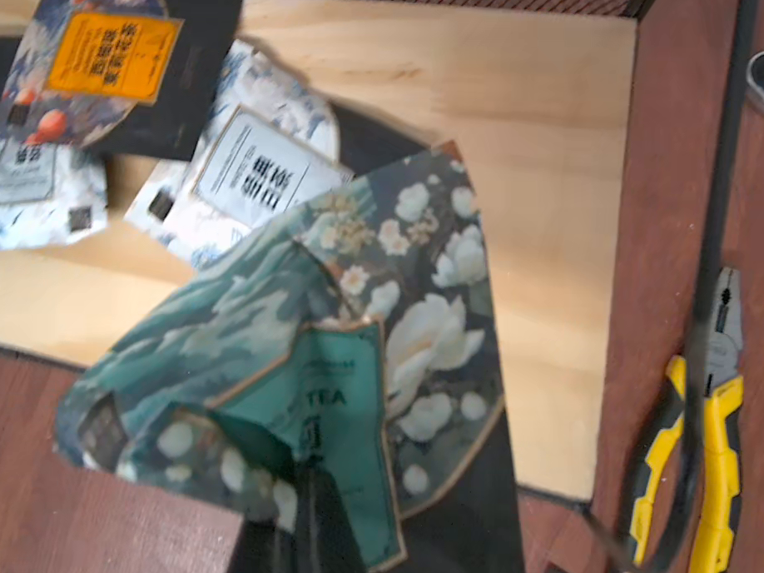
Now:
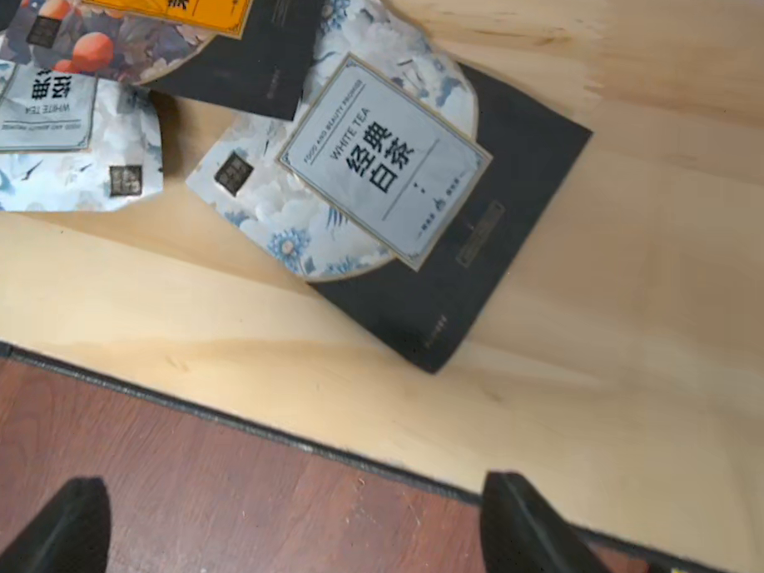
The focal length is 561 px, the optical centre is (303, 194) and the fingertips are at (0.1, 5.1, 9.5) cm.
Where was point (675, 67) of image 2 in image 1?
[507, 84]
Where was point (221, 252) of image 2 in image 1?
[158, 267]
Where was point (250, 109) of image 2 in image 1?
[165, 156]
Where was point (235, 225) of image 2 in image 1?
[165, 245]
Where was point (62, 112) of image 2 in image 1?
[35, 172]
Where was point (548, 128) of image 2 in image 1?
[393, 147]
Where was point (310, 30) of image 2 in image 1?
[212, 89]
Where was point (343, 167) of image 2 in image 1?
[239, 193]
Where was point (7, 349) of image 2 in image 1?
[14, 353]
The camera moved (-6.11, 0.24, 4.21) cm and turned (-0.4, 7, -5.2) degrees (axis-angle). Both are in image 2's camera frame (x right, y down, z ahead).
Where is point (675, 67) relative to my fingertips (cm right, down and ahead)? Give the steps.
Match in image 1: (507, 84)
Lens distortion: small
With the camera's turn undone = (507, 84) rotated by (0.4, -7, 5.2) degrees = (441, 99)
Disparity in x = 441 - 675 = -234 px
Pixels from centre = 441 - 303 = 138 px
Depth = (focal length * move right - pixels from centre * move ahead) / disparity = (561 * (-6.11) - 138 * 4.21) / (-234) = (-3427.71 - 580.98) / (-234) = -4008.69 / (-234) = 17.1 cm
Right of the camera ≈ 11.4 cm
Down from the camera ≈ -3.6 cm
Offset = (right, down, depth) - fingertips = (11.4, -3.6, 17.1) - (0.1, 5.1, 9.5) = (11.3, -8.7, 7.6) cm
Is that point where the fingertips would close? no
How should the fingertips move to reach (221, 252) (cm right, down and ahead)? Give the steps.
Match in image 1: (158, 267)
Lens distortion: small
With the camera's turn undone = (158, 267) rotated by (0.4, -7, 5.2) degrees = (76, 249)
Disparity in x = 76 - 221 = -145 px
Pixels from centre = 76 - 303 = -227 px
Depth = (focal length * move right - pixels from centre * move ahead) / disparity = (561 * (-6.11) - (-227) * 4.21) / (-145) = (-3427.71 - (-955.67)) / (-145) = -2472.04 / (-145) = 17.0 cm
Right of the camera ≈ -2.5 cm
Down from the camera ≈ 1.6 cm
Offset = (right, down, depth) - fingertips = (-2.5, 1.6, 17.0) - (0.1, 5.1, 9.5) = (-2.6, -3.5, 7.5) cm
Is that point where the fingertips would close? no
